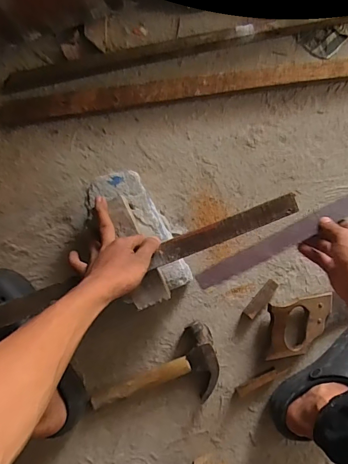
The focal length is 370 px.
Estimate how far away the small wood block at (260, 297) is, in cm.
65.8
